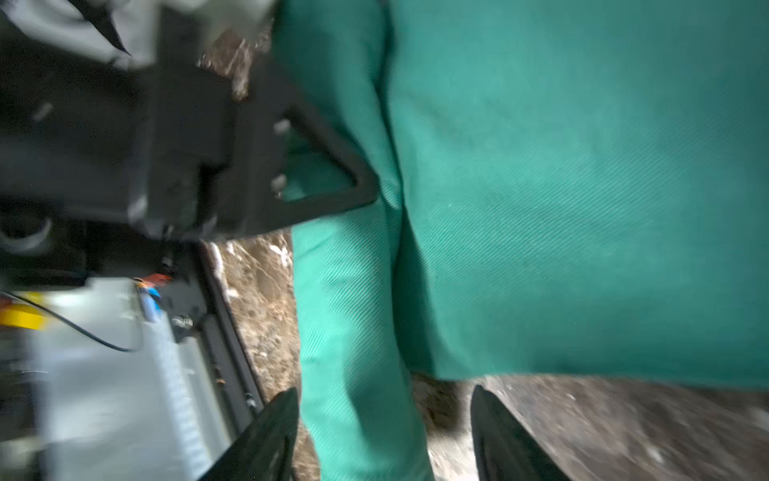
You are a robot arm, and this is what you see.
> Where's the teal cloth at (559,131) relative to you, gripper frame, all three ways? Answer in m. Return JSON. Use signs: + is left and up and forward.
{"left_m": -0.073, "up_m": 0.077, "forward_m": 0.057}
